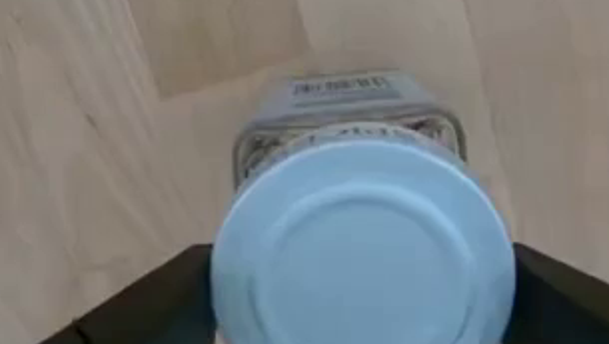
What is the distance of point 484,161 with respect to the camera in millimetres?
194

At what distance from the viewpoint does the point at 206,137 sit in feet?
0.640

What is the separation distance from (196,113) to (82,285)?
0.069 metres

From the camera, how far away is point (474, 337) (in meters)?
0.096

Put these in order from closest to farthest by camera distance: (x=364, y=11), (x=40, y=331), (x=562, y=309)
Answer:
(x=562, y=309) → (x=364, y=11) → (x=40, y=331)

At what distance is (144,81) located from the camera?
19.1 centimetres

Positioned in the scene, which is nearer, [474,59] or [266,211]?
[266,211]

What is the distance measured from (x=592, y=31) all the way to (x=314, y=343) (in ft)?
0.444

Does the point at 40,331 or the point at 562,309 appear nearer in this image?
the point at 562,309

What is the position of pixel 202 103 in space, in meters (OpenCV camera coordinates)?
(-0.031, -0.021, 0.192)

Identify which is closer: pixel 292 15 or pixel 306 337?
pixel 306 337

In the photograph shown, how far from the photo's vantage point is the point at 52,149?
19.7 centimetres

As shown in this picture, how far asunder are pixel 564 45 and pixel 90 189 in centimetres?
14.8

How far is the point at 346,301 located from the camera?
95mm

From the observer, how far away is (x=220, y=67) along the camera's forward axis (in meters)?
0.189

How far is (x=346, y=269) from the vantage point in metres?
0.094

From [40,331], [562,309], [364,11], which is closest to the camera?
[562,309]

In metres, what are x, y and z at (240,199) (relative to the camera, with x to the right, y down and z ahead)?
(-0.009, 0.004, 0.094)

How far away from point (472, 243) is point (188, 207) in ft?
0.405

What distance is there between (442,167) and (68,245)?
15.0 cm

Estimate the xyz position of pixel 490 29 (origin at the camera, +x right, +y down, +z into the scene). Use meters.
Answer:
(0.053, -0.041, 0.184)

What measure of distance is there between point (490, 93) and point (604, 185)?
0.045 metres

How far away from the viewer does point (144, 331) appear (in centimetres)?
7.3
